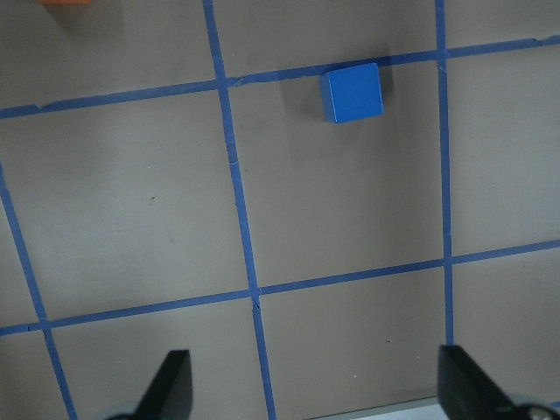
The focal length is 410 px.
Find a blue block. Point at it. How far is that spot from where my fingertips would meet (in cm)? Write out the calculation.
Where the fingertips would meet: at (312, 357), depth ≈ 16.0 cm
Blue block: at (351, 89), depth ≈ 39.5 cm
Ahead = object depth − fingertip depth = 39.5 − 16.0 = 23.5 cm
Right of the fingertips ≈ 5.6 cm
Down from the fingertips ≈ -17.6 cm
Total distance = √(ahead² + right² + down²) = √(23.5² + 5.6² + (-17.6)²) = 29.9 cm
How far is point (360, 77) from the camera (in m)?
0.393
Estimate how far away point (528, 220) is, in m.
0.496
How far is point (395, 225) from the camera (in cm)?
48.2
